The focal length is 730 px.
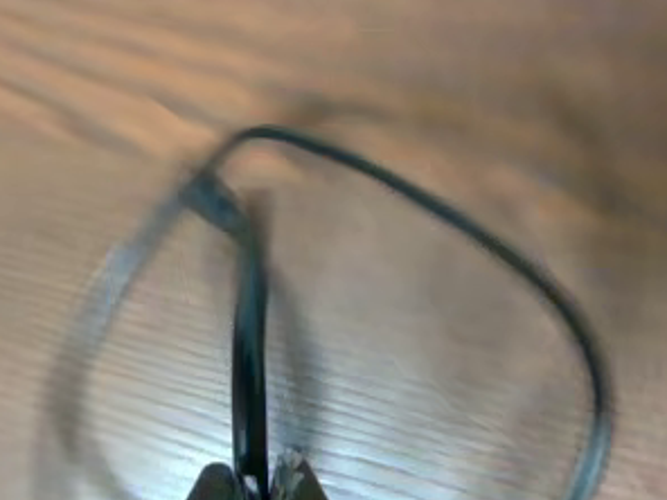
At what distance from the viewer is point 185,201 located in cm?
25.7

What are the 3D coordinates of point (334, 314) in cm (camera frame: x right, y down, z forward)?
(0.0, 2.1, 24.0)

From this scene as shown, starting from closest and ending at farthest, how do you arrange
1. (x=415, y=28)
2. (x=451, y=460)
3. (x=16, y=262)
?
(x=451, y=460), (x=415, y=28), (x=16, y=262)

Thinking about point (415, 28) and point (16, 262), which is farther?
point (16, 262)

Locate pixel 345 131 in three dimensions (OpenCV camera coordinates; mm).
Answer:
(3, -39, 248)

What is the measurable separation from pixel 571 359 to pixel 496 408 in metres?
0.03

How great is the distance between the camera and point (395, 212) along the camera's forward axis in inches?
9.45

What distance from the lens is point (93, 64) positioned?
273mm

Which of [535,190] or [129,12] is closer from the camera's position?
[535,190]

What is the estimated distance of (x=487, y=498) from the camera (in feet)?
0.73

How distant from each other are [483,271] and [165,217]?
0.11 meters

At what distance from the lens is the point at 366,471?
0.23 m

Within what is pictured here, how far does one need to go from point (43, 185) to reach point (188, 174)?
0.06 metres

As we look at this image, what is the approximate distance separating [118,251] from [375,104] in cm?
10.4

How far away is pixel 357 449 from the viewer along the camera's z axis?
0.762ft

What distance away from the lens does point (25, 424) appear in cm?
25.8

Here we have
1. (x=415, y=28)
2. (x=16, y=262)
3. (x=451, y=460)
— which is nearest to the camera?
(x=451, y=460)

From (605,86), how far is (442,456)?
12.2 cm

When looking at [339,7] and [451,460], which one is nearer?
[451,460]

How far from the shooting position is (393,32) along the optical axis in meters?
0.25

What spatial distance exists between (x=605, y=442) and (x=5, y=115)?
242 mm

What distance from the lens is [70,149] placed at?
0.885 feet

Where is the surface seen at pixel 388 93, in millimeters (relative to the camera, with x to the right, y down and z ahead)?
(17, -51, 246)
